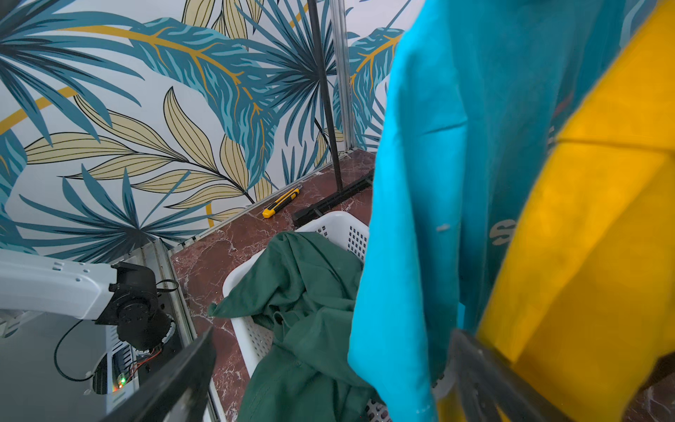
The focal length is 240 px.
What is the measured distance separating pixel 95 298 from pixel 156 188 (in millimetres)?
365

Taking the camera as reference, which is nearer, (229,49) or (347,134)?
(229,49)

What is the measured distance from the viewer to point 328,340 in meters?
0.299

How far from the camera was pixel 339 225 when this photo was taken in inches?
19.56

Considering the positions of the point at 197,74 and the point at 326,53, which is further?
the point at 326,53

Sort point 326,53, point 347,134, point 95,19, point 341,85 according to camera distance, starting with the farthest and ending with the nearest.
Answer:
point 347,134 → point 341,85 → point 326,53 → point 95,19

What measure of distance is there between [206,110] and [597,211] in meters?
0.739

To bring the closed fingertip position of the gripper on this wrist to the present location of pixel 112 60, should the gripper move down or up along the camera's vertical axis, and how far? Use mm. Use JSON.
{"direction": "up", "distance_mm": 336}

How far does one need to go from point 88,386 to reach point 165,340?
5.04 inches

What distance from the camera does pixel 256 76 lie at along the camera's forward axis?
0.678 meters

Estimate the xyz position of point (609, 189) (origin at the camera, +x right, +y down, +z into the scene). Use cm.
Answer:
(7.5, -0.5, 6.4)

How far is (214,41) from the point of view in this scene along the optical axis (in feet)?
1.916

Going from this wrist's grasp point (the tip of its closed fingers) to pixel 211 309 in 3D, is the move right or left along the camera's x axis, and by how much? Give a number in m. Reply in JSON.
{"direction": "left", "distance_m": 0.174}

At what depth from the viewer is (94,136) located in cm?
52.0

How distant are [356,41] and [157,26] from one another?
0.538 metres

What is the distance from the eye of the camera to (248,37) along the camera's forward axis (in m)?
0.628

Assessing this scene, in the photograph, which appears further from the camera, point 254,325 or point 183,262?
point 183,262

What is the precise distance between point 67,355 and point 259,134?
0.629 meters

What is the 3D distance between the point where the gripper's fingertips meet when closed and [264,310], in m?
0.322

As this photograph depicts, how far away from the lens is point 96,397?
0.391 metres

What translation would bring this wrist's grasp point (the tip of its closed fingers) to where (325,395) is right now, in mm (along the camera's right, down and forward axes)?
(-8, 149, 175)

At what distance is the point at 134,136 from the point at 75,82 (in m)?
0.126

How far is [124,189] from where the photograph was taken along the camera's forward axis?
590 mm

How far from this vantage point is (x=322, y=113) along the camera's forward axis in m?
0.869

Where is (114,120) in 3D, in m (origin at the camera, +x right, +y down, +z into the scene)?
(-0.487, -0.182, 0.528)

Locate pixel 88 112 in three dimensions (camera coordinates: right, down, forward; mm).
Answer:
(-513, -187, 498)

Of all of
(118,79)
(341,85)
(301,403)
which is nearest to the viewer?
(301,403)
